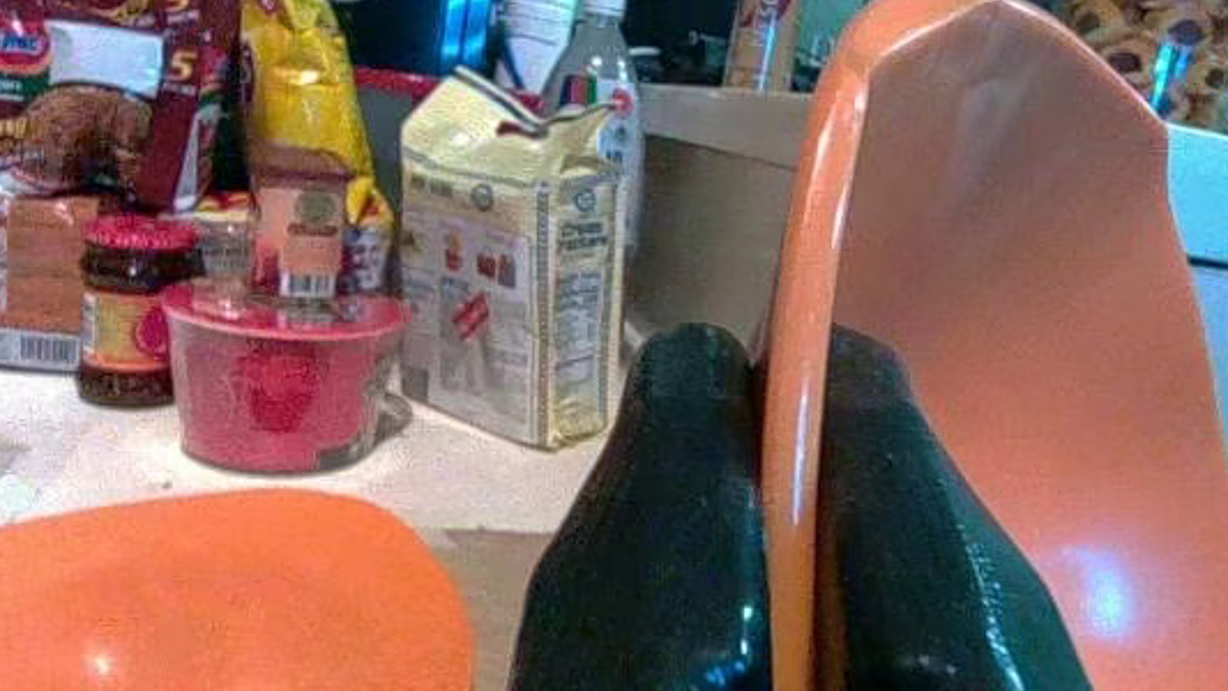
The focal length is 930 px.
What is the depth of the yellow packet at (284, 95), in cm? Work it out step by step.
Real size ≈ 6.8 cm
Opposite edges: (244, 106), (353, 77)
Size in pixels = √((353 - 244)² + (106 - 77)²) = 113 px
Depth = focal length × real size / size in pixels = 930 × 6.8 / 113 = 56.0 cm
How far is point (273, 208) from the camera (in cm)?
48.7
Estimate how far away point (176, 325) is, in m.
0.462
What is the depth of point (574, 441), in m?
0.581
